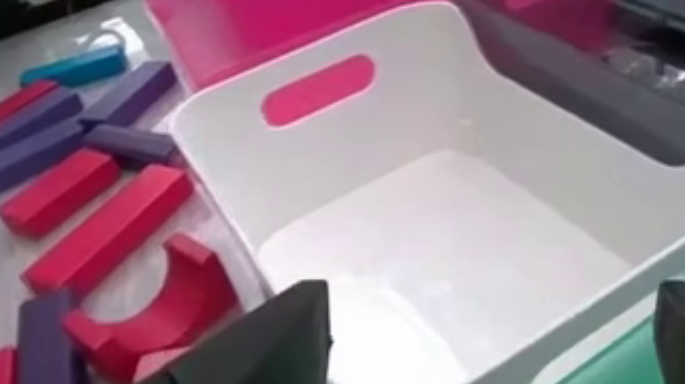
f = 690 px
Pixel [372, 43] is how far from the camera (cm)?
32.8
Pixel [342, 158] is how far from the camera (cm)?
35.2
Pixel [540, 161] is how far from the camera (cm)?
30.5
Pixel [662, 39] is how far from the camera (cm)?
38.7
